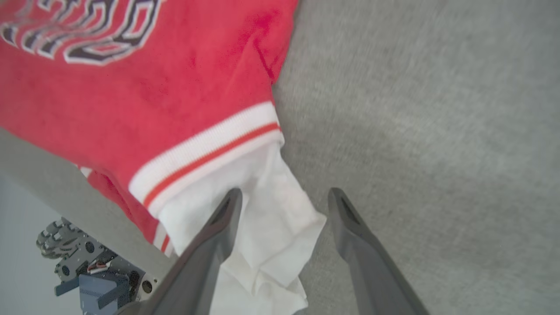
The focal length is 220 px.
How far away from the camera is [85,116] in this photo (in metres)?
0.115

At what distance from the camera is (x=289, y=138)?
0.115 meters

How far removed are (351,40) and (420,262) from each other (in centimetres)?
11.7

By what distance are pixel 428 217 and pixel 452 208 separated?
0.011 m

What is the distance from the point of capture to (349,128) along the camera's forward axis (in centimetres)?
10.8

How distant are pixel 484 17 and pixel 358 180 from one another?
0.090 m

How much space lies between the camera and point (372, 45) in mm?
100

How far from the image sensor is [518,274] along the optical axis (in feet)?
0.322

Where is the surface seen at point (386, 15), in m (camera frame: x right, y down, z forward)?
(0.049, -0.065, 0.097)

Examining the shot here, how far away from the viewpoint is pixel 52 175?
0.171m

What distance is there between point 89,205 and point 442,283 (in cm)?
24.0

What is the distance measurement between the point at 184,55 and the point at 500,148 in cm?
15.4

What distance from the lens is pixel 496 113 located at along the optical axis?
0.305ft

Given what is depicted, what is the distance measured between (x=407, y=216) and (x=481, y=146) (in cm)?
4.6

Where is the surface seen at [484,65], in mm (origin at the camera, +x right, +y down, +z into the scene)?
(90, -40, 92)

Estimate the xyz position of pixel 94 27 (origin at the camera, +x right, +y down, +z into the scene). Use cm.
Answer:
(-10.4, -7.3, 11.7)

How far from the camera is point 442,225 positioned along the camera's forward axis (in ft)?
0.347

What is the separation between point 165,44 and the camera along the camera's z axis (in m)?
0.109
